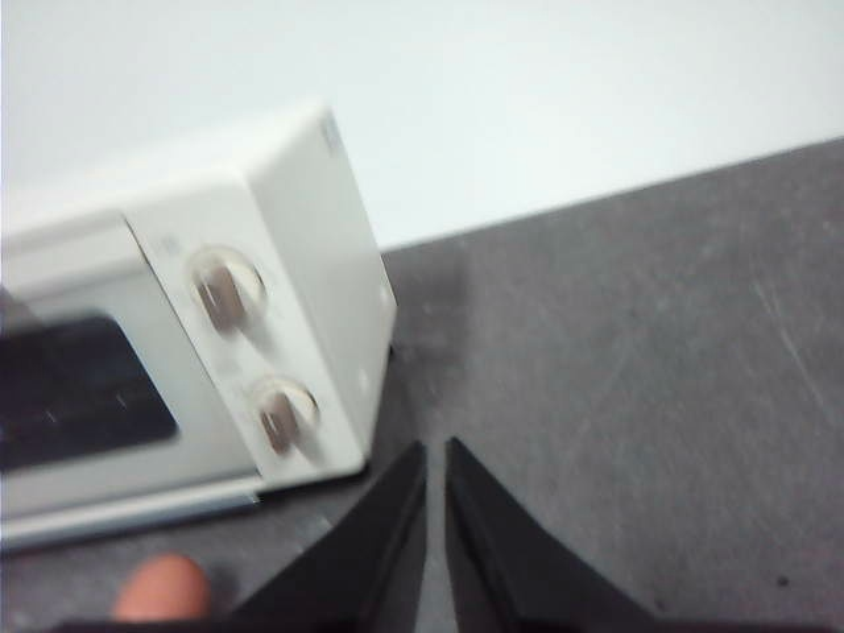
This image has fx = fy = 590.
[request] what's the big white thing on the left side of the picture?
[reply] A white toy oven or microwave
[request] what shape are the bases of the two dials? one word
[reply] Round
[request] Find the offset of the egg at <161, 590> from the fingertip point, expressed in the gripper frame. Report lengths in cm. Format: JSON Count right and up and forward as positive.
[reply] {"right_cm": -13.5, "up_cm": -16.3, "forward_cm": 12.3}
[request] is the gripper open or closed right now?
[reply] It's nearly closed, with just a small gap between the fingertips.
